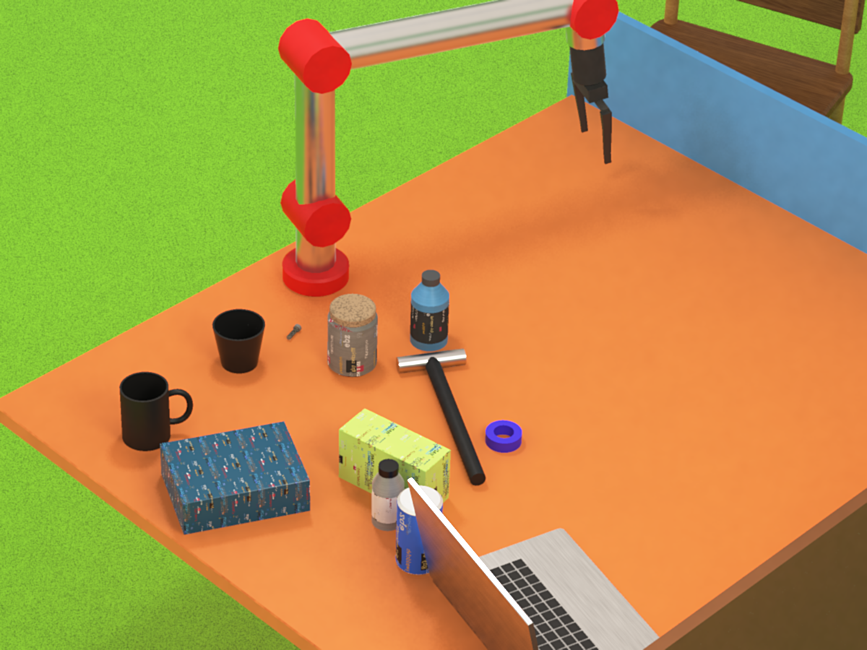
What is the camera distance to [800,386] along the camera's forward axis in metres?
4.27

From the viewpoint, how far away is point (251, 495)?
12.944 feet

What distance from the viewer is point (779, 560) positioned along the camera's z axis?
3.69 meters

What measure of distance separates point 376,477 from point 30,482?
1265 millimetres

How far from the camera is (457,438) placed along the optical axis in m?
4.11

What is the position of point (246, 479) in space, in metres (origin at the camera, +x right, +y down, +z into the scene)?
(-0.277, 0.229, 3.961)

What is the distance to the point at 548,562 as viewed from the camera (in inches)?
153.80

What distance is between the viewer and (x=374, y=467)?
13.125 ft

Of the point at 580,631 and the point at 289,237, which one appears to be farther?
the point at 289,237

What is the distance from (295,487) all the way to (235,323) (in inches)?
16.35

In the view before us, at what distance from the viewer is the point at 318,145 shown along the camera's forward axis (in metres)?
4.27

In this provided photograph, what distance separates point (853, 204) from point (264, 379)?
3.511 feet

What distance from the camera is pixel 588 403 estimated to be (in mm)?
4225

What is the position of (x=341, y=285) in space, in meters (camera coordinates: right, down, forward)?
(-0.153, -0.066, 4.438)

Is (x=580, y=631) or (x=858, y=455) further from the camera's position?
(x=858, y=455)

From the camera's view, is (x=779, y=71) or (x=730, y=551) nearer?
(x=730, y=551)

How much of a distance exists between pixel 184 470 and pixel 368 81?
233.6 cm
